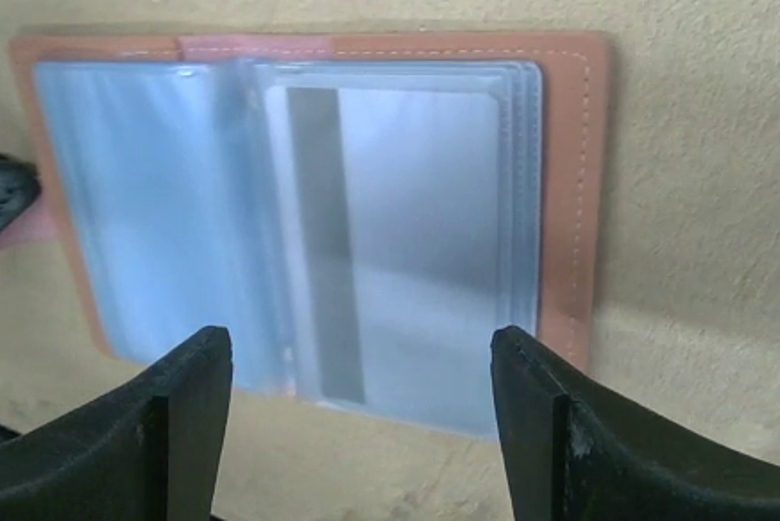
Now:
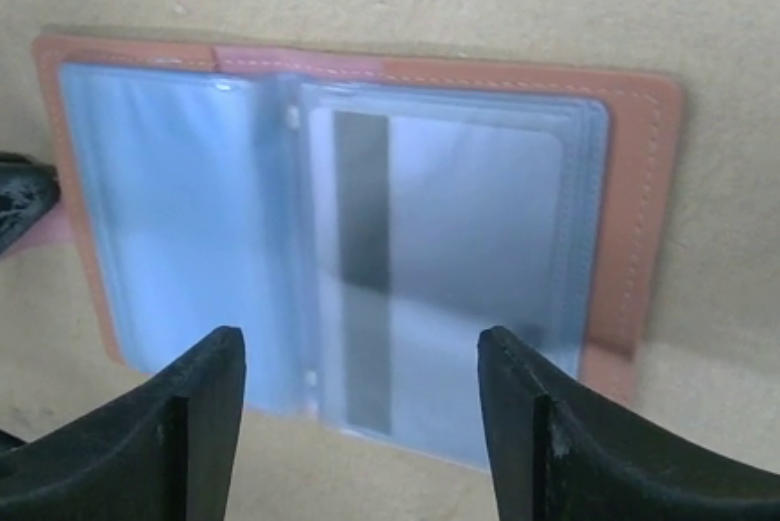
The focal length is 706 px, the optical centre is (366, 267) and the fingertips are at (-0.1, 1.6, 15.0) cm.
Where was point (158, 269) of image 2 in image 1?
[139, 257]
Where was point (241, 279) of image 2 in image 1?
[214, 261]
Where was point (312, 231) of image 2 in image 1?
[276, 208]
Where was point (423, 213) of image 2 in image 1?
[376, 182]
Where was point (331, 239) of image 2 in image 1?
[294, 214]
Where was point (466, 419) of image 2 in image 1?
[439, 387]
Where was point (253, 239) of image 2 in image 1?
[221, 219]
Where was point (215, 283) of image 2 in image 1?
[192, 267]
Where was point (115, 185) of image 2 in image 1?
[93, 179]
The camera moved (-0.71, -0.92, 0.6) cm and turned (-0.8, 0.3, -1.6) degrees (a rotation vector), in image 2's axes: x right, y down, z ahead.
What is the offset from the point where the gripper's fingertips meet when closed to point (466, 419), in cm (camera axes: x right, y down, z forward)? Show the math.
Match in image 1: (439, 387)
Lens distortion: small
Corrected for the turn = (439, 387) rotated by (0.8, -0.3, 1.6) degrees = (432, 379)
Disparity in y = 379 - 419 = -40 px
Pixels from centre = 379 - 267 = 112 px
Depth = (focal length * move down - pixels from centre * move ahead) / disparity = (706 * (-0.92) - 112 * 0.6) / (-40) = (-649.52 - 67.2) / (-40) = -716.72 / (-40) = 17.9 cm
Right of the camera = (x - centre x) * depth / focal length = (466 - 366) * 17.9 / 706 = 2.5 cm
Down from the camera = (y - centre y) * depth / focal length = (419 - 267) * 17.9 / 706 = 3.9 cm
Offset = (right, down, depth) - fingertips = (2.5, 3.9, 17.9) - (-0.1, 1.6, 15.0) = (2.6, 2.3, 2.9) cm
Is that point where the fingertips would close? no
